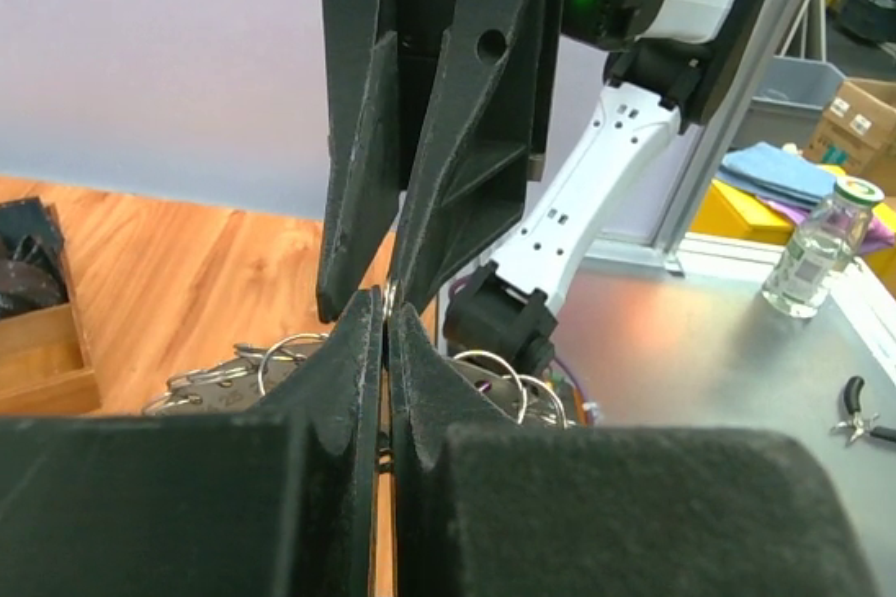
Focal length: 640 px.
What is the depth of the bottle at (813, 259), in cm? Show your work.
Actual span ≈ 17.3 cm
Endpoints: (779, 310), (866, 181)
Apparent span = √((866 − 779)² + (310 − 181)²) = 156 px
Distance from the camera = focal length × actual span / apparent span = 640 × 17.3 / 156 = 71.0 cm
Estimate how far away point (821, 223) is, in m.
0.711
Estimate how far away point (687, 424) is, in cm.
61.7
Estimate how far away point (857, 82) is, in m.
1.433
